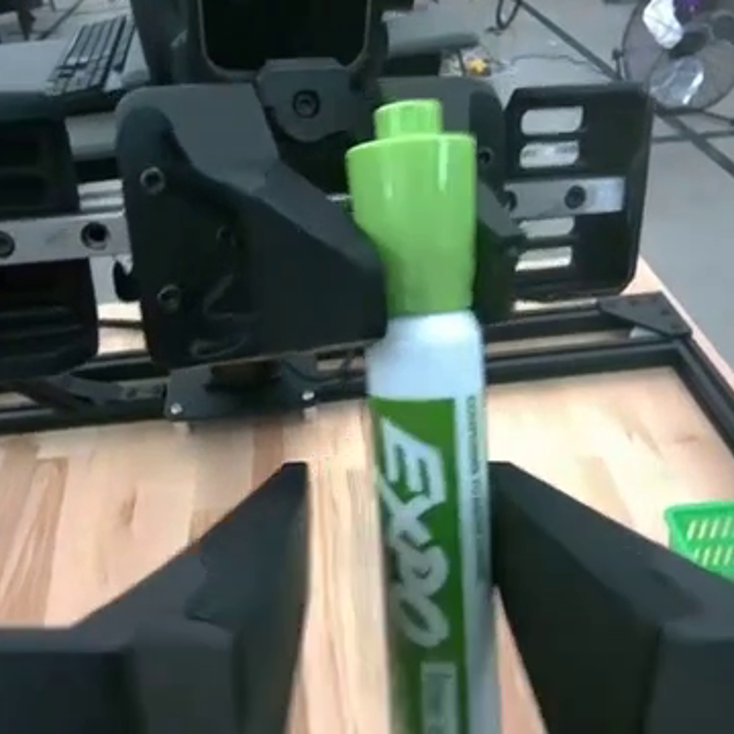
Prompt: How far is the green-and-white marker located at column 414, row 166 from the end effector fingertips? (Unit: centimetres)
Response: 5.0 cm

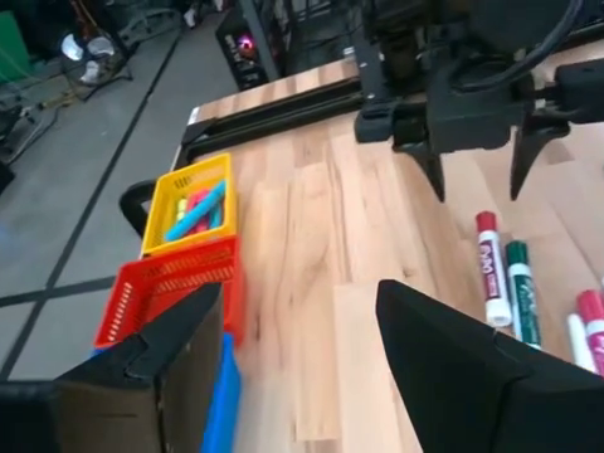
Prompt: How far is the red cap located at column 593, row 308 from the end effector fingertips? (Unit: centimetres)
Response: 30.4 cm

